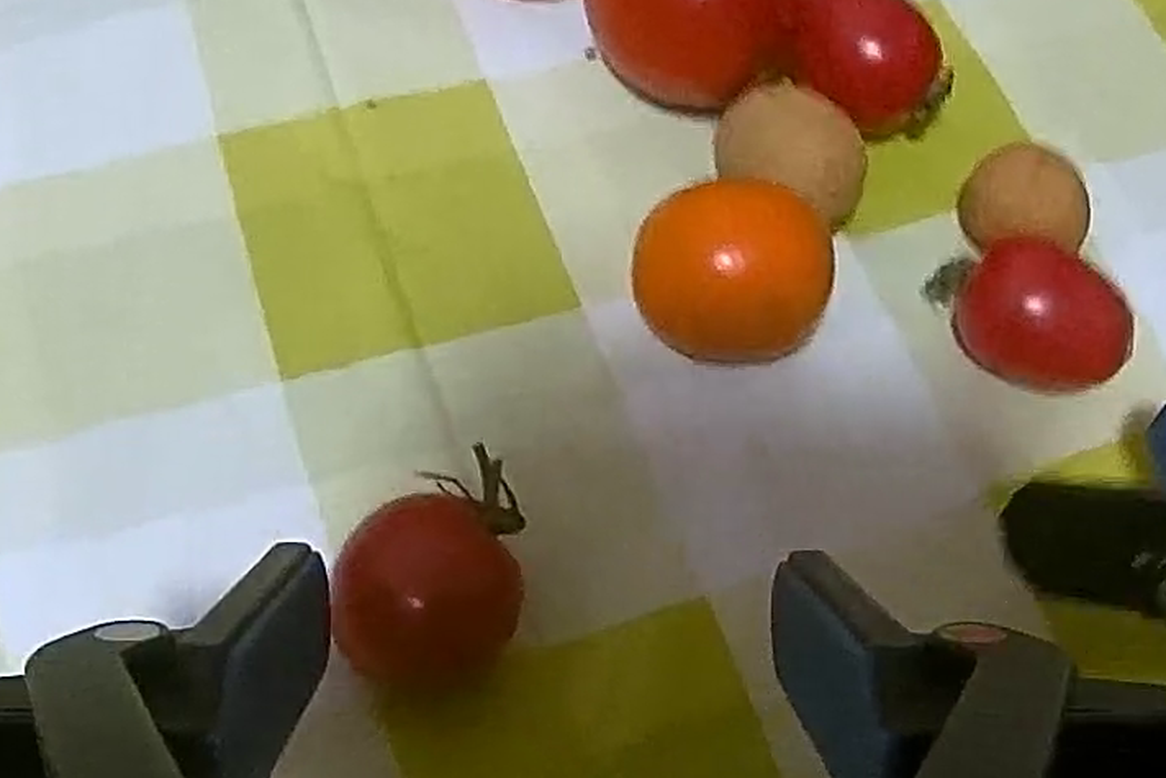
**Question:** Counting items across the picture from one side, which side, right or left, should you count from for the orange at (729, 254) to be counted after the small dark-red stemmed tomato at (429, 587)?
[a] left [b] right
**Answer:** [a]

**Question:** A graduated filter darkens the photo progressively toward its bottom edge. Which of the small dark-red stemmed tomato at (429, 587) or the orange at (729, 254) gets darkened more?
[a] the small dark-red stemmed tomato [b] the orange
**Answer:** [a]

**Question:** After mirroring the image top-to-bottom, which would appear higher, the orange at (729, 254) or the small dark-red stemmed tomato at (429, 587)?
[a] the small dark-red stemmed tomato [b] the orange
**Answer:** [a]

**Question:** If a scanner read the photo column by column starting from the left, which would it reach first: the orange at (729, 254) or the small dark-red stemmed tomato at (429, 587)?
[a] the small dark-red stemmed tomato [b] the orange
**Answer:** [a]

